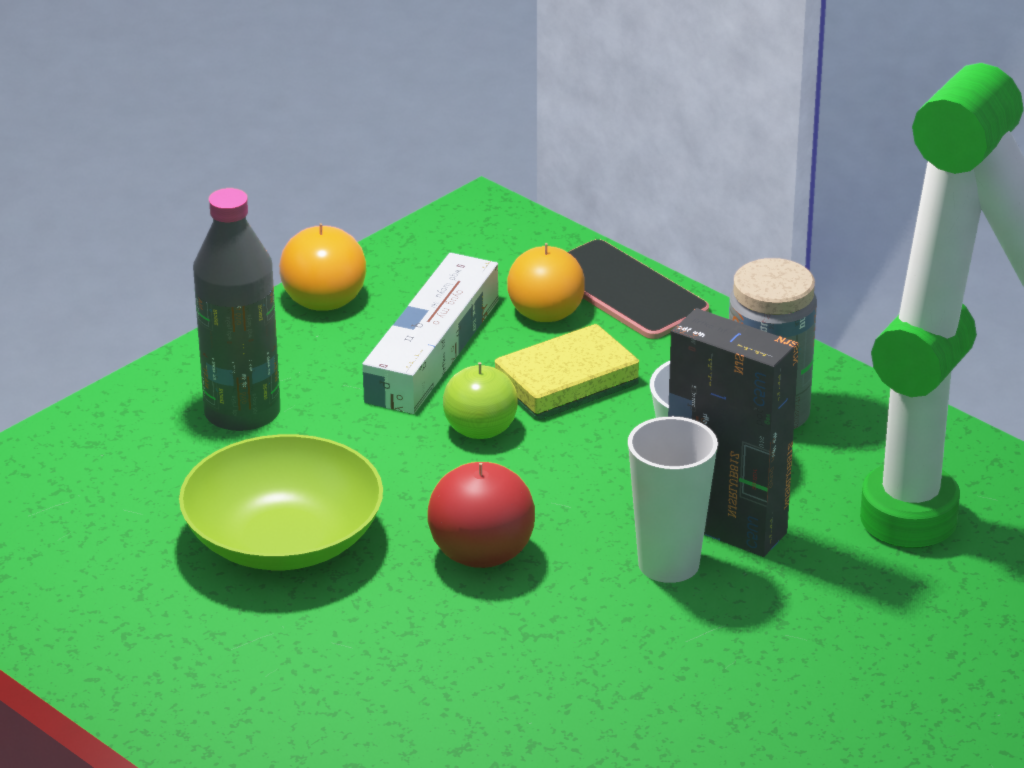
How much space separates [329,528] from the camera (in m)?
2.34

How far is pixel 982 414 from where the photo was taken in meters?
4.05

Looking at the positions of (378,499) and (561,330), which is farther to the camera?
(561,330)

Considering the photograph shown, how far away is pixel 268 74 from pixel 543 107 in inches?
33.66

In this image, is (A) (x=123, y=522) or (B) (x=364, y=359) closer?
(A) (x=123, y=522)

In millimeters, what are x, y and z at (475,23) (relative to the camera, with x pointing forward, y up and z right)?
(4986, 598, -61)

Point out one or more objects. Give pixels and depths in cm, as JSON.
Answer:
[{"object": "cup", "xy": [671, 494], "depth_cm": 223.0}]

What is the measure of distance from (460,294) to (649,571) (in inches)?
14.58

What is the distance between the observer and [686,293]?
8.548 ft

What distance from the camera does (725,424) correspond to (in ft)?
7.43

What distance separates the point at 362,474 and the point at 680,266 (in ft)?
5.77

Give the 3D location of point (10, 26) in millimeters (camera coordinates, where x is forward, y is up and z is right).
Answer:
(4984, 593, -832)

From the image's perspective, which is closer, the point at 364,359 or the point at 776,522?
the point at 776,522

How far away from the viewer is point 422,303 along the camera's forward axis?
2.54 m

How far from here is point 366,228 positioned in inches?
175.34

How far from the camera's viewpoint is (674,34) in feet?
12.71

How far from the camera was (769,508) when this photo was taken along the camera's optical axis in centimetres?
228.9

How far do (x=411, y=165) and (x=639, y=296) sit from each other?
2037 millimetres
